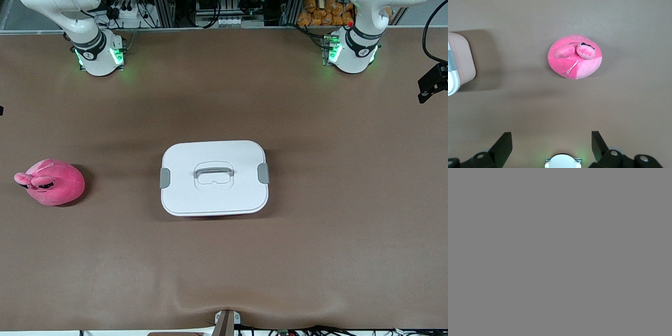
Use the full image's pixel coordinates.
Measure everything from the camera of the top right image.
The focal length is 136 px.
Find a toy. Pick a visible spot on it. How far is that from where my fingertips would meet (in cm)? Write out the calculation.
Where the fingertips would meet: at (551, 133), depth ≈ 16.4 cm
Toy: at (574, 56), depth ≈ 39.9 cm
Forward = object depth - fingertip depth = 39.9 - 16.4 = 23.5 cm
Right of the fingertips ≈ 5.2 cm
Down from the fingertips ≈ -14.1 cm
Total distance = sqrt(forward^2 + right^2 + down^2) = sqrt(23.5^2 + 5.2^2 + (-14.1)^2) = 27.9 cm
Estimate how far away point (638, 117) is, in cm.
60.1
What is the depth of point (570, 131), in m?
0.64
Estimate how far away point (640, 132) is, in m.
0.62
